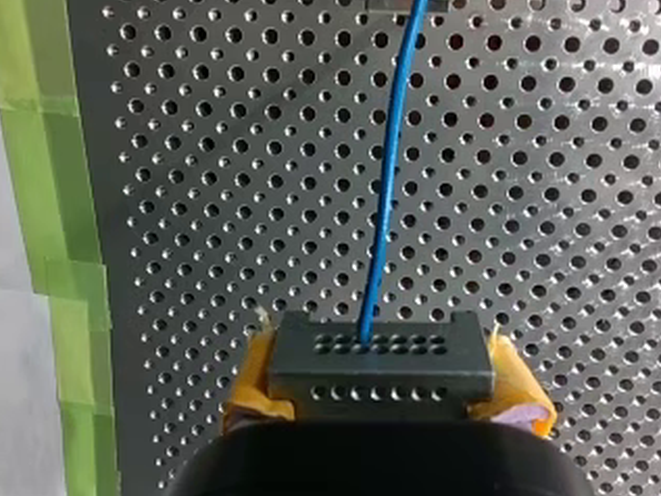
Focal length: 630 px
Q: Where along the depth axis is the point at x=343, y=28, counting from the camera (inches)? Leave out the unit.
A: 13.4
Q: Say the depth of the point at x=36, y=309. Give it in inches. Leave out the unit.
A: 17.0
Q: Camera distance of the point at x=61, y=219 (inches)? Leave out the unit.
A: 16.0
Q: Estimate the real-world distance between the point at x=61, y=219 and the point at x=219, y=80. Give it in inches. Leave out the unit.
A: 5.4
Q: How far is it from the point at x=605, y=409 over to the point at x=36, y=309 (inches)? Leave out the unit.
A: 14.9
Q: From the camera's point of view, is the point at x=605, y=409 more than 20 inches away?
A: no
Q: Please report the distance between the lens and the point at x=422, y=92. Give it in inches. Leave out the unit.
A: 13.6
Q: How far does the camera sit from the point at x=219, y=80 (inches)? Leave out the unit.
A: 14.2
